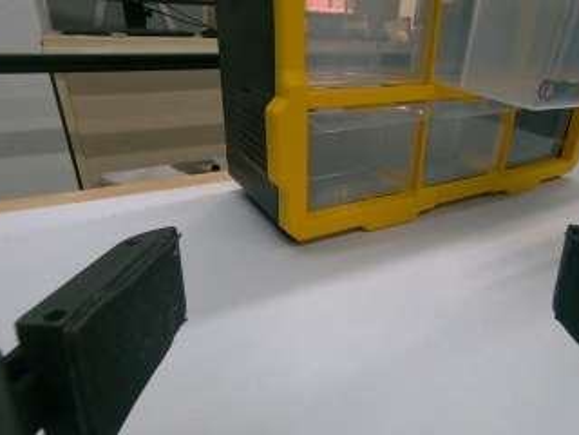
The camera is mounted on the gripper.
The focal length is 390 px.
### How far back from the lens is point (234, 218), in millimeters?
About 368 mm.

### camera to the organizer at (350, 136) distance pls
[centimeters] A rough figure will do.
About 31 cm.

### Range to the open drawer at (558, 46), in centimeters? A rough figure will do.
About 23 cm.

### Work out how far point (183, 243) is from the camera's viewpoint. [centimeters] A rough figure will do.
About 33 cm.

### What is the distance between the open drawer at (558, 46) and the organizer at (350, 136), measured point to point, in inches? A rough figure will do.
About 6 in.

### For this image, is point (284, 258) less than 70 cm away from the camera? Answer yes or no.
Yes.

